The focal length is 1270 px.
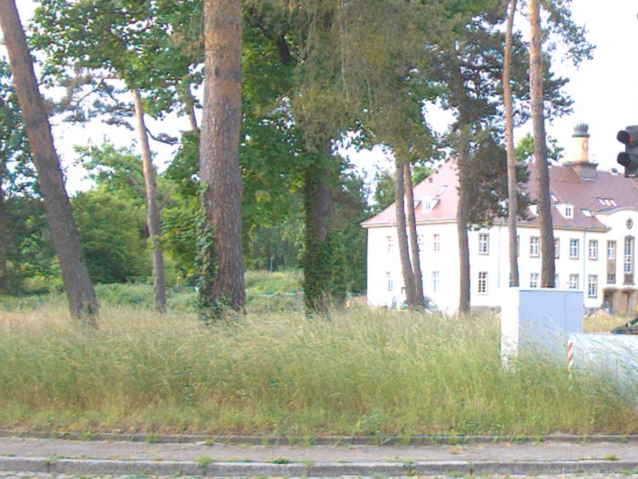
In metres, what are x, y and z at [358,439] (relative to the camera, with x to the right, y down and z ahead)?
(0.41, 2.03, 13.51)

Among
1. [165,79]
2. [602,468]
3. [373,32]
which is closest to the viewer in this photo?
[602,468]

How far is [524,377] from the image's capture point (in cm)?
1468

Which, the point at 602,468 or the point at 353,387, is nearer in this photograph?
the point at 602,468

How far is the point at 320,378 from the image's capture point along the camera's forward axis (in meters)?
14.2

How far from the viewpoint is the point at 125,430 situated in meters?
13.9

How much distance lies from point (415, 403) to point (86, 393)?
3722 mm

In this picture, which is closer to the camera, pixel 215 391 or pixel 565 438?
pixel 565 438

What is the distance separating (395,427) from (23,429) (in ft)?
13.2

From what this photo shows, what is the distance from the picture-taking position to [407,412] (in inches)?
551

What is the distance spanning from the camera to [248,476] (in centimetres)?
1217

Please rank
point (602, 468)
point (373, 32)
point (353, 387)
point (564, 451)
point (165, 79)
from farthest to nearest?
1. point (165, 79)
2. point (373, 32)
3. point (353, 387)
4. point (564, 451)
5. point (602, 468)

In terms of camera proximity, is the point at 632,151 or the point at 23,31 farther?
the point at 23,31

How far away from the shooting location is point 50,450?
1323 centimetres

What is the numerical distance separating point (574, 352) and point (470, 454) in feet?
7.73

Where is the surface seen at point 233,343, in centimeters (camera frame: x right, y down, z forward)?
(-100, 117, 1518)

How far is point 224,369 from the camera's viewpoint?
47.5 feet

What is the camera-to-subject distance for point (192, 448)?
44.1 ft

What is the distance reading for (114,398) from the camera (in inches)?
574

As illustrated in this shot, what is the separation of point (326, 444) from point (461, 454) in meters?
1.48

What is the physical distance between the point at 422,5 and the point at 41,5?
1375 centimetres

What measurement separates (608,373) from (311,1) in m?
5.36

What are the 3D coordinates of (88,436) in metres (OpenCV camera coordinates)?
(-2.44, 2.00, 13.86)
